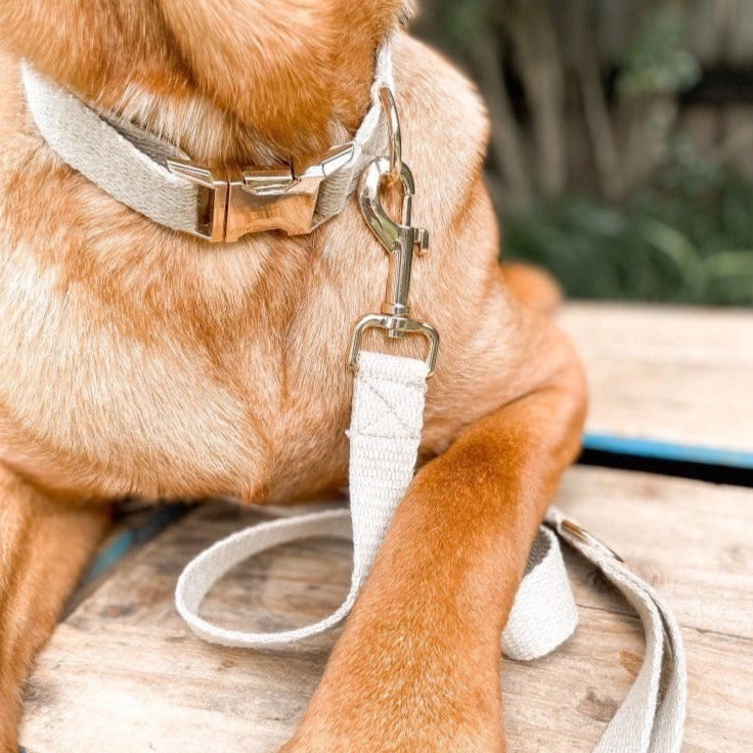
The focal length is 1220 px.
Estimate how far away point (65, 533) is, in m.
0.433
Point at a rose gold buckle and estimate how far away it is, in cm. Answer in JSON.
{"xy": [258, 196], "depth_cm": 36.0}
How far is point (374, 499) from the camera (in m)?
0.382
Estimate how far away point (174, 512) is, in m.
0.500
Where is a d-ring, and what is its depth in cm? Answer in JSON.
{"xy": [392, 132], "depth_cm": 37.2}
